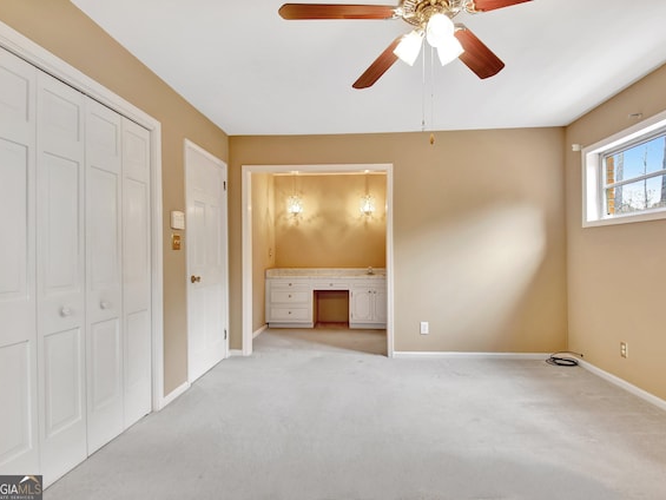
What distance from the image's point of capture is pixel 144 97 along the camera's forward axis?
2.43 meters

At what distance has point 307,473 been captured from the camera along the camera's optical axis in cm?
176

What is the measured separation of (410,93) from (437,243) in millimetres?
1619

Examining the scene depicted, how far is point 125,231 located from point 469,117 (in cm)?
320

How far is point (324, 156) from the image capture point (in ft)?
12.4

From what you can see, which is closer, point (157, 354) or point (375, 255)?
point (157, 354)

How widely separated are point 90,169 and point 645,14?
3315mm

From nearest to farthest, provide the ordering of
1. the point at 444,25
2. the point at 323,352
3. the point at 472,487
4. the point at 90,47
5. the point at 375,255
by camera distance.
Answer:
the point at 444,25 → the point at 472,487 → the point at 90,47 → the point at 323,352 → the point at 375,255

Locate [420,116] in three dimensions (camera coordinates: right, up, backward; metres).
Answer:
(0.88, 1.33, -3.21)

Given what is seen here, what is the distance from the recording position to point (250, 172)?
153 inches

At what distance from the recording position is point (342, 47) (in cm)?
215

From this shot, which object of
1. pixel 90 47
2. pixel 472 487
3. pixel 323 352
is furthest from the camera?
pixel 323 352

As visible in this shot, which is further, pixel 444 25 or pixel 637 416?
pixel 637 416

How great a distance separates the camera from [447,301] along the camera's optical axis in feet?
11.9

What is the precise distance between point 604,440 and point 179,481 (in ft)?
8.23

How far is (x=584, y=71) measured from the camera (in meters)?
2.37

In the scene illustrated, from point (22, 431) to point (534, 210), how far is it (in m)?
4.33

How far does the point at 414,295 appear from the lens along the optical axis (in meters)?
3.66

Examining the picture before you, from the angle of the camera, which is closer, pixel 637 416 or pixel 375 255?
pixel 637 416

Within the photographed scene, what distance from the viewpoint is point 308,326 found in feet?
17.0

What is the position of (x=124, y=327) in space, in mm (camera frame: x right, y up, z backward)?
(-1371, -510, -2209)

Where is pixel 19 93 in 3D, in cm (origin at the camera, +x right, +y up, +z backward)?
(-145, 72, -157)

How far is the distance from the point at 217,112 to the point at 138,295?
1.88 meters
